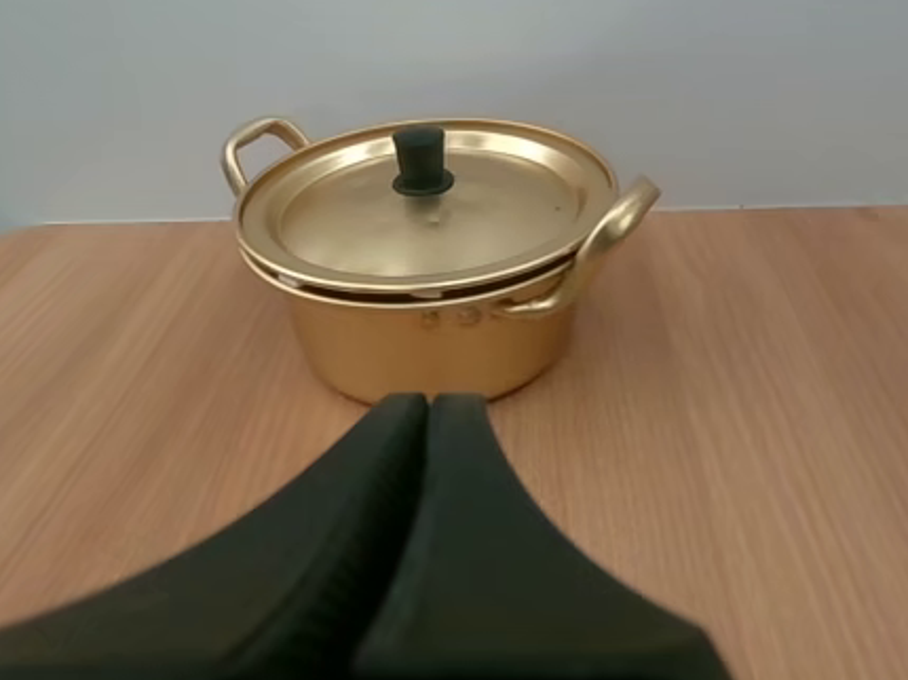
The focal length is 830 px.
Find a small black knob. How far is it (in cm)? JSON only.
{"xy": [419, 146], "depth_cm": 35.2}
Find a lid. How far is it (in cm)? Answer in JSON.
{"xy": [402, 210], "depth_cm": 34.9}
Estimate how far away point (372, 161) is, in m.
0.40
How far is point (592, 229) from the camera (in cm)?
32.0
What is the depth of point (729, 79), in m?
0.47
